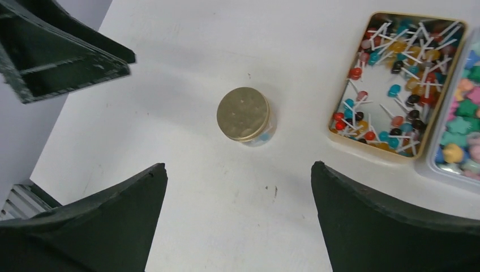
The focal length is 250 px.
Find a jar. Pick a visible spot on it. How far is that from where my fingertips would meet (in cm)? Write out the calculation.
Where the fingertips would meet: at (238, 167), depth ~ 14.9 cm
Jar: at (245, 119), depth ~ 36.4 cm
Ahead = object depth - fingertip depth = 36.4 - 14.9 = 21.5 cm
Right of the fingertips ~ 0.9 cm
Down from the fingertips ~ -4.6 cm
Total distance = sqrt(ahead**2 + right**2 + down**2) = sqrt(21.5**2 + 0.9**2 + (-4.6)**2) = 22.0 cm
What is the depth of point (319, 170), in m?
0.133
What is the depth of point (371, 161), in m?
0.352
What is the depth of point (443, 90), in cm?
29.4
